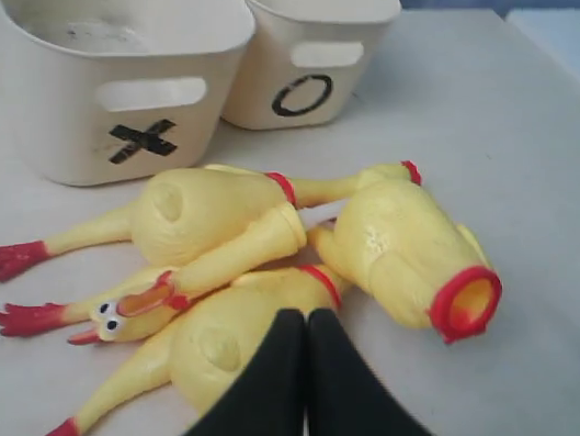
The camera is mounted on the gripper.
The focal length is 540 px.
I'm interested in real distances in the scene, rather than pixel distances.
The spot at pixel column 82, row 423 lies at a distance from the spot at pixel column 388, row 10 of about 0.437m.
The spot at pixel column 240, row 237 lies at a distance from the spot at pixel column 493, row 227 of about 0.320m.
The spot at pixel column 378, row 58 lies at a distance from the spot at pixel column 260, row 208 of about 0.402m.
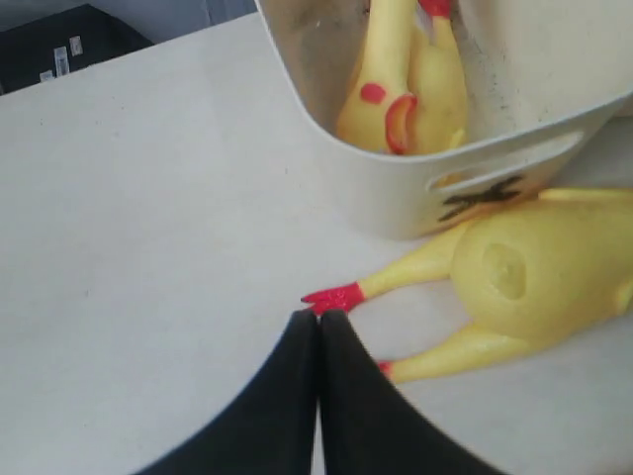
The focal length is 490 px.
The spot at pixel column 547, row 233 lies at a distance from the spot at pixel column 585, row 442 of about 0.130m.
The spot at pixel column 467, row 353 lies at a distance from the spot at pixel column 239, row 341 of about 0.146m.
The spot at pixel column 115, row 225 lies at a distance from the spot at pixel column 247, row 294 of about 0.120m.
